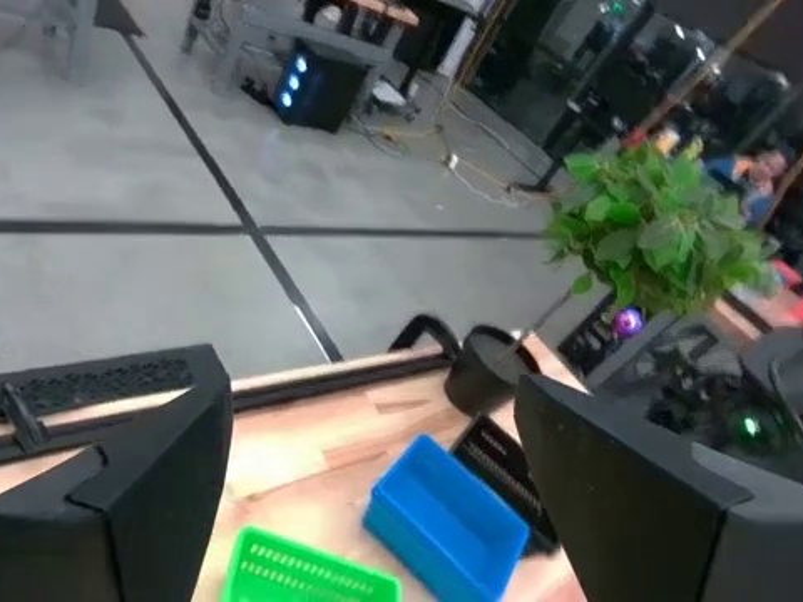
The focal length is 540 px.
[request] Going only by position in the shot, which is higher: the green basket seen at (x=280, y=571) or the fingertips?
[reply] The fingertips
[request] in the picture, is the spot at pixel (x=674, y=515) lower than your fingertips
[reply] Yes
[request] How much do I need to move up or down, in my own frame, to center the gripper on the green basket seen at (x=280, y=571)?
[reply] 31.7 centimeters down
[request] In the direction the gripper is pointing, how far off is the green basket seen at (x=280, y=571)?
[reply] 26.2 centimeters
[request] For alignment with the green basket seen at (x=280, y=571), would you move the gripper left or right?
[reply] Left
